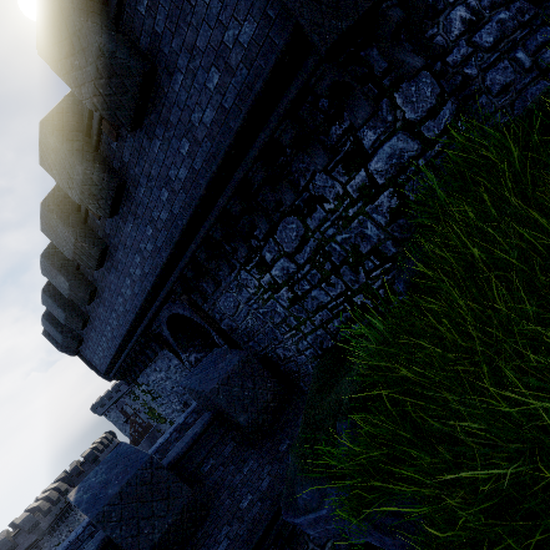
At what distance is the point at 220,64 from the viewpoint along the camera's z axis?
5.62m

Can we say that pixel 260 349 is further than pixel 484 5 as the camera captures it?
Yes

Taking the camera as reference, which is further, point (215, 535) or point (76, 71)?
point (215, 535)

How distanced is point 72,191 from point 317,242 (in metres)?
5.69

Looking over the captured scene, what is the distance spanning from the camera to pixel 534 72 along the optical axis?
525 cm

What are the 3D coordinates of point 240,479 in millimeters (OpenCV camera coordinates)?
(-745, 4667, 9149)

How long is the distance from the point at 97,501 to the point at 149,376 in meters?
10.6

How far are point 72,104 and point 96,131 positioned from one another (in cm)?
134

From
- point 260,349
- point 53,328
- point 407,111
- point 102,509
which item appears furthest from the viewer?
point 53,328

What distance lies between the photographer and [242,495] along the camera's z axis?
29.6 ft

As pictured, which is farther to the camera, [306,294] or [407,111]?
[306,294]

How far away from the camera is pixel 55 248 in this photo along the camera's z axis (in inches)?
536

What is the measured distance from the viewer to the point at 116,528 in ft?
24.5

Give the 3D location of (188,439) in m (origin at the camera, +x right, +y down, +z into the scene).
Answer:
(-1.86, 3.68, 9.13)

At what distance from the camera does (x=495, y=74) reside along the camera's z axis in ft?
17.3

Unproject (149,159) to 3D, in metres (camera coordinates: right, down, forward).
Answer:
(-2.30, -2.16, 7.88)

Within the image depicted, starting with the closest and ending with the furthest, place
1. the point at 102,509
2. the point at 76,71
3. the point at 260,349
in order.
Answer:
1. the point at 76,71
2. the point at 102,509
3. the point at 260,349

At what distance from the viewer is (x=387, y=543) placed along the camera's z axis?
12.0ft

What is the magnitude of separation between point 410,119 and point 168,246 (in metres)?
6.12

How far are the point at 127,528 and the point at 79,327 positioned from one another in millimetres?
10682

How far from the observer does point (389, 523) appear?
11.7 feet

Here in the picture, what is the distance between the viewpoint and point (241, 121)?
5.88 meters

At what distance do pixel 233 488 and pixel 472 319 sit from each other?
313 inches
